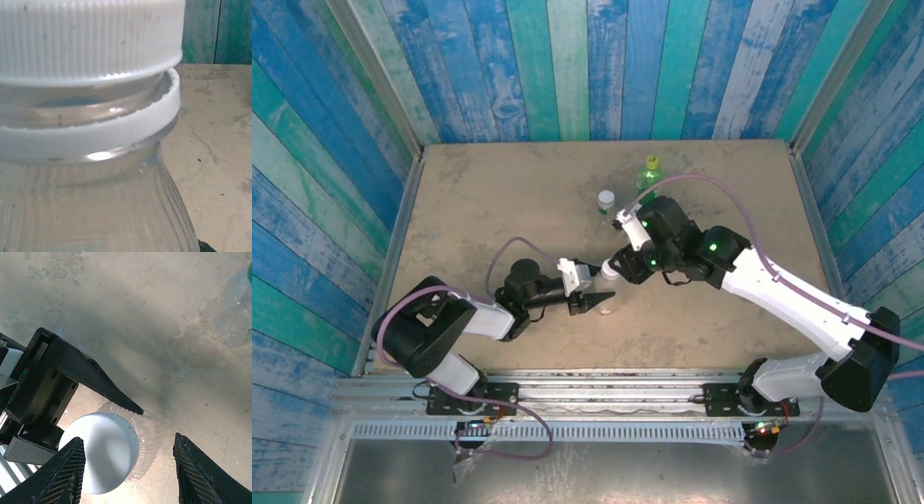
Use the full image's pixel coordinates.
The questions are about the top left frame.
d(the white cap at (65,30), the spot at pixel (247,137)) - 15 inches.
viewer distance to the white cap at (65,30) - 2 inches.
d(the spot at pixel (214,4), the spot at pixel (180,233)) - 24 inches.
